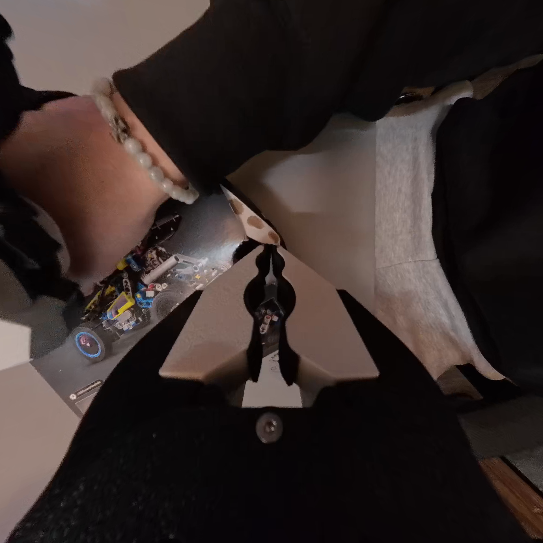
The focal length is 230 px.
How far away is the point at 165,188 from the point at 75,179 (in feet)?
0.110

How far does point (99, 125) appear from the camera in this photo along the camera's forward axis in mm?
94

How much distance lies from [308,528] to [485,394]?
0.523m

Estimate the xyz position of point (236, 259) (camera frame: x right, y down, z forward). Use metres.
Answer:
(-0.025, -0.008, 0.161)

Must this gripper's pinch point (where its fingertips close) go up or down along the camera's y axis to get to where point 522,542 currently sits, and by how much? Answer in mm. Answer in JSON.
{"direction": "down", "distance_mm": 61}

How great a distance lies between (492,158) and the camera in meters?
0.234

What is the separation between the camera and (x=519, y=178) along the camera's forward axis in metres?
0.211

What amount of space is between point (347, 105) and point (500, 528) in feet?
0.668

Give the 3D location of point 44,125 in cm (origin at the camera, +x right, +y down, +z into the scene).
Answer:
(-8.8, -5.7, 8.9)

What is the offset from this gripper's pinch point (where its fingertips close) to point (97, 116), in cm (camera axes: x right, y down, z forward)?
(-7.2, -5.0, -5.8)

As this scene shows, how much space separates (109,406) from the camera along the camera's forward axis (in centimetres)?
5.7

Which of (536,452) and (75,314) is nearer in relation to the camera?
(75,314)

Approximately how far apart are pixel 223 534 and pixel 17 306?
101 mm

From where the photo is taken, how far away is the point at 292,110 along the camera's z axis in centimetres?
12.3

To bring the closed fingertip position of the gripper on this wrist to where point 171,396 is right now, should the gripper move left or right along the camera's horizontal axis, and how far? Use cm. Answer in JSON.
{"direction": "left", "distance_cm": 2.6}

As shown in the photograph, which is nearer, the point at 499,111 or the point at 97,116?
the point at 97,116

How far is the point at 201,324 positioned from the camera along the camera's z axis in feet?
0.263

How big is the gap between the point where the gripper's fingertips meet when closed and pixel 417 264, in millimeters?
247

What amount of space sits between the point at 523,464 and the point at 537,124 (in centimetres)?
210.5

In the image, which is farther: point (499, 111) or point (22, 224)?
point (499, 111)

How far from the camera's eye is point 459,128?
0.257m

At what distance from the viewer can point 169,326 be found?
0.080 meters

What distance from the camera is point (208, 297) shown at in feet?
0.304

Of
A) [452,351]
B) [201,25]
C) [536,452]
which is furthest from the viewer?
[536,452]

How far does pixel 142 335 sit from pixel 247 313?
131mm

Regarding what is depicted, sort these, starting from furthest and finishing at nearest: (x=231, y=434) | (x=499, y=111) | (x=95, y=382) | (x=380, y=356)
(x=499, y=111) → (x=95, y=382) → (x=380, y=356) → (x=231, y=434)

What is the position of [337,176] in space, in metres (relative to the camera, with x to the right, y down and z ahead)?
(0.065, -0.094, 0.227)
